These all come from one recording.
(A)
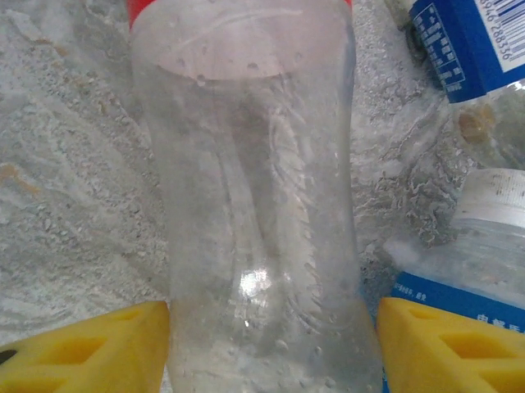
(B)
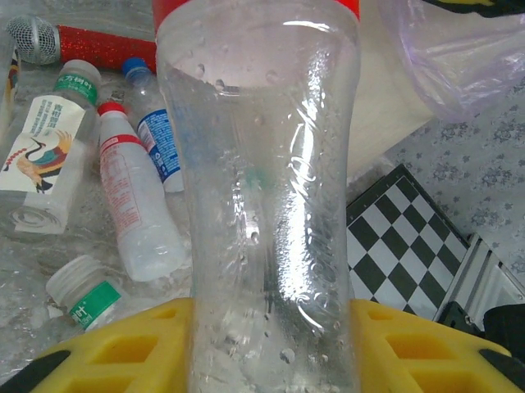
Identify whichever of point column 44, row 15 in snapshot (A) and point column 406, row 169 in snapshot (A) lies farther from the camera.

It would be point column 406, row 169 in snapshot (A).

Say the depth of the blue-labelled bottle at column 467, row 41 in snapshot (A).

That's 4.3 in.

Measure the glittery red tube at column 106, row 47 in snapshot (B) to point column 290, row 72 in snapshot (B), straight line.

Approximately 15.6 in.

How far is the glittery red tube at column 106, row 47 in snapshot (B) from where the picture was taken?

It's 15.1 in away.

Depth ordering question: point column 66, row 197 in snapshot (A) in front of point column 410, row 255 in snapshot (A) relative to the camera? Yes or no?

yes

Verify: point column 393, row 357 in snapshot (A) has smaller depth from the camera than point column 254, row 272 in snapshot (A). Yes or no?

yes

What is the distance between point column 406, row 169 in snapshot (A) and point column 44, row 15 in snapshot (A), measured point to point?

Around 6.0 in, point to point.

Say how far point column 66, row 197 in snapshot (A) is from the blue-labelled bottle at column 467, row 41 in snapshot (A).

Roughly 5.8 in in a straight line.

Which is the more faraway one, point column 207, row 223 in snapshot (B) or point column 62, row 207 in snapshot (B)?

Point column 62, row 207 in snapshot (B).

